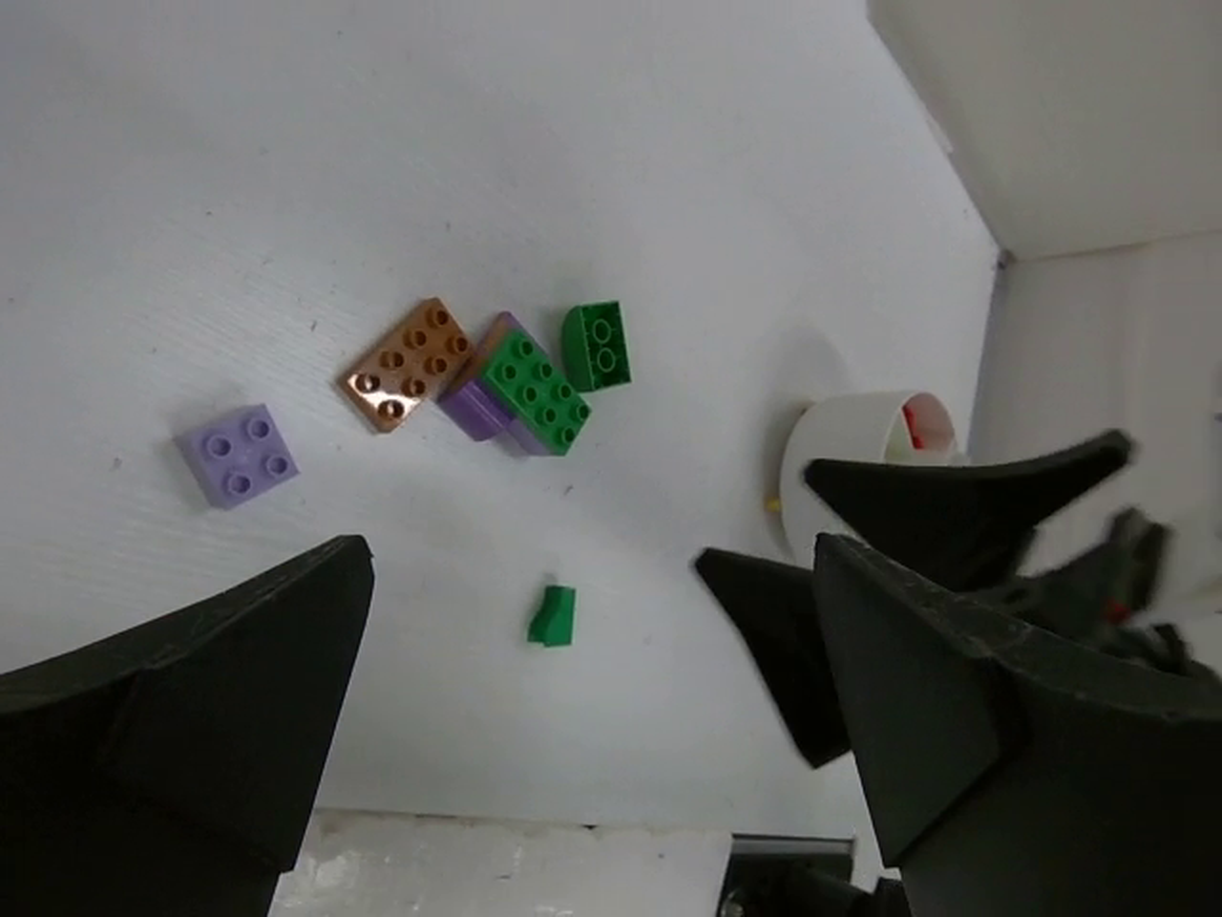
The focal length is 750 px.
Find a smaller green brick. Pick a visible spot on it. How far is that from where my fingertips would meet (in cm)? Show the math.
Where the fingertips would meet: at (586, 550), depth ≈ 14.9 cm
Smaller green brick: at (592, 335), depth ≈ 40.9 cm
Forward = object depth − fingertip depth = 40.9 − 14.9 = 26.0 cm
Right of the fingertips ≈ -0.7 cm
Down from the fingertips ≈ -8.9 cm
Distance = √(forward² + right² + down²) = √(26.0² + (-0.7)² + (-8.9)²) = 27.5 cm
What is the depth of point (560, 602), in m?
0.410
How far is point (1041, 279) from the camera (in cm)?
95.6
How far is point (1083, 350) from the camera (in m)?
0.889
